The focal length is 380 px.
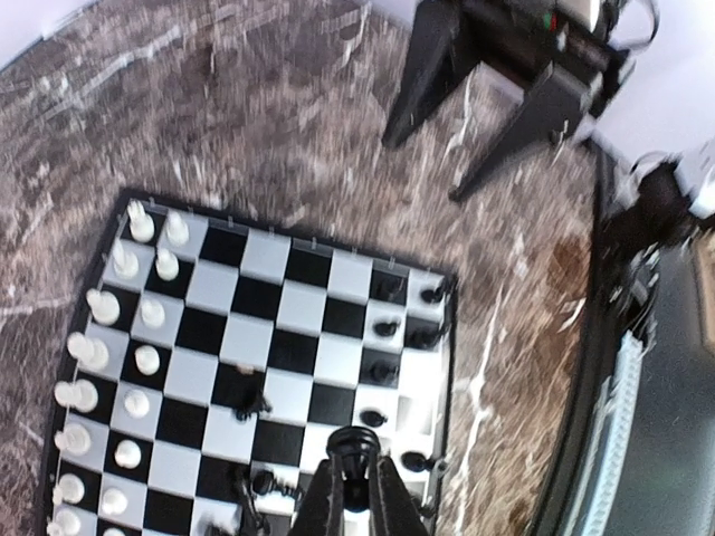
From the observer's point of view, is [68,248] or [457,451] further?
[457,451]

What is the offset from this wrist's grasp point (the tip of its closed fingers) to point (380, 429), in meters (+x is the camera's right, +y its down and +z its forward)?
(0.020, 0.058, 0.160)

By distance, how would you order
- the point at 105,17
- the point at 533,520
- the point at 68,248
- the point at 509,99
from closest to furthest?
the point at 68,248 < the point at 533,520 < the point at 105,17 < the point at 509,99

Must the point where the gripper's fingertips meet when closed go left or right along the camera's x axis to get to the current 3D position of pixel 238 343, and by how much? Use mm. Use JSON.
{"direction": "left", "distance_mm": 75}

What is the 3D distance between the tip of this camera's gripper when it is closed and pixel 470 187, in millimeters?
127

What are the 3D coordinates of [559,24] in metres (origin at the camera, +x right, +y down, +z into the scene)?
(0.087, -0.102, 0.119)

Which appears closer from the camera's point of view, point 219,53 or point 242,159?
point 242,159

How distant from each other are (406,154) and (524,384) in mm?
250

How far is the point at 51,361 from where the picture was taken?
0.212 meters

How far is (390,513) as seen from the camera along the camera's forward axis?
64 millimetres

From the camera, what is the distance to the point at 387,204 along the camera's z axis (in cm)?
34.0

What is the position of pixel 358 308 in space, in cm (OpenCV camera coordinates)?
(0.7, 2.8, 28.0)

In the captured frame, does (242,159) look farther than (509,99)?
No

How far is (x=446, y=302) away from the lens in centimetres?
30.4

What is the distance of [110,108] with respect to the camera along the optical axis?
0.950 ft

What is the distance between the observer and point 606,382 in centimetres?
35.1

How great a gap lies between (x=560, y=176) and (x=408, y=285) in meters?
0.305

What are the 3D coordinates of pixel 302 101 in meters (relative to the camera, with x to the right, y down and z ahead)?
(-0.045, -0.167, 0.354)

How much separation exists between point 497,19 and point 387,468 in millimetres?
167

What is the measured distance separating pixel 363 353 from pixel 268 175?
0.166m

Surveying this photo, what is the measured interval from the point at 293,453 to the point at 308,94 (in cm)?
32.5

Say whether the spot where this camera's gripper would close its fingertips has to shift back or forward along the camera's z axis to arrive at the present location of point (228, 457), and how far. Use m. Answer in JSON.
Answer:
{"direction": "forward", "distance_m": 0.125}

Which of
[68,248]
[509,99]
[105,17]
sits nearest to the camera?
[68,248]

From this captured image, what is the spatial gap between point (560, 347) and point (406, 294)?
0.190 metres

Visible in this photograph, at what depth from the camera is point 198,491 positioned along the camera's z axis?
0.203m

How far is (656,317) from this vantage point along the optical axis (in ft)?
1.380

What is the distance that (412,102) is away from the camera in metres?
0.166
